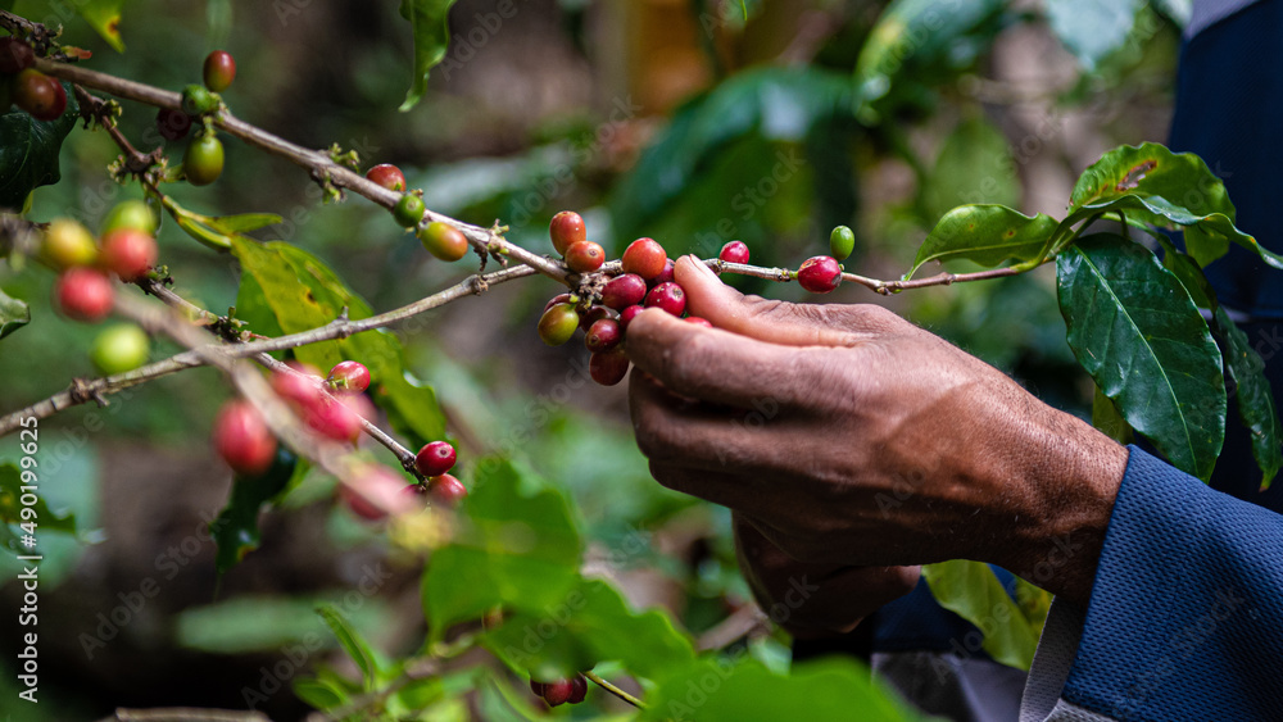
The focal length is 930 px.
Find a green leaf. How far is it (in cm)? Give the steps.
Position in the image: (1146, 346)
Endpoints: (1082, 239), (1210, 475)
Size in pixels = sqrt((1210 - 1082)**2 + (475 - 239)**2) = 268 px
True size ~ 8.2 cm
Distance from the camera = focal length * true size / size in pixels = 930 * 8.2 / 268 = 28.5 cm
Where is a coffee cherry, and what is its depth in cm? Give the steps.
Position in the image: (244, 439)
Endpoints: (226, 404), (261, 472)
Size in pixels = sqrt((261 - 226)**2 + (472 - 404)**2) = 76 px
True size ~ 1.5 cm
Distance from the camera = focal length * true size / size in pixels = 930 * 1.5 / 76 = 18.4 cm
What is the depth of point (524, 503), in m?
0.176
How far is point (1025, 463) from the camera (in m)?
0.268
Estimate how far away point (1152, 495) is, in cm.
27.6
